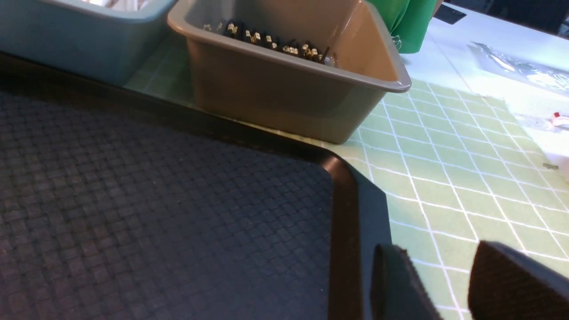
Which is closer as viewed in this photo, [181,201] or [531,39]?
[181,201]

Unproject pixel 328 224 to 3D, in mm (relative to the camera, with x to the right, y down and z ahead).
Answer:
(28, 46, 321)

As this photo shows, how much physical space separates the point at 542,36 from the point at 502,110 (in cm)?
75.4

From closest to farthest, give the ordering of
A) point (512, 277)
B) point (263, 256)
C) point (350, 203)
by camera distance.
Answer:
point (512, 277), point (263, 256), point (350, 203)

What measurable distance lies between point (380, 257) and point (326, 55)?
1.785 feet

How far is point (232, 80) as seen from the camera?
37.3 cm

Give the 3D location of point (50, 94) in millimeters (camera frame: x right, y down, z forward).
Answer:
(-216, -65, 360)

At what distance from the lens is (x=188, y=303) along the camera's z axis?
0.777 ft

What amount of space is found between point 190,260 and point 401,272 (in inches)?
7.64

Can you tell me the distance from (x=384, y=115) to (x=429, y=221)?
187mm

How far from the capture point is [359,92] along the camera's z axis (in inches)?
14.51

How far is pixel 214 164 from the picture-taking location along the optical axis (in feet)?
1.125

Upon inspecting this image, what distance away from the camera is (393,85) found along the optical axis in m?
0.370

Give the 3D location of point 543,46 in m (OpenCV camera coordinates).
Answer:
(0.685, -0.332, 1.104)

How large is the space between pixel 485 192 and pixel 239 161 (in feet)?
0.868

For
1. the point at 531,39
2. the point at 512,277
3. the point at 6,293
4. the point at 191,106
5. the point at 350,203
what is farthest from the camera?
the point at 531,39

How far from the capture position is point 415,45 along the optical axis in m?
0.677

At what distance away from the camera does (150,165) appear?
12.67 inches

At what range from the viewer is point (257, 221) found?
304 millimetres

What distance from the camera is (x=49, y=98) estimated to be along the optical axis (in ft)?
1.167

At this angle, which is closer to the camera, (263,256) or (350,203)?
(263,256)

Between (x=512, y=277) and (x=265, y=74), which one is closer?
(x=512, y=277)

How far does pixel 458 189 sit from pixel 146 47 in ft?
1.158
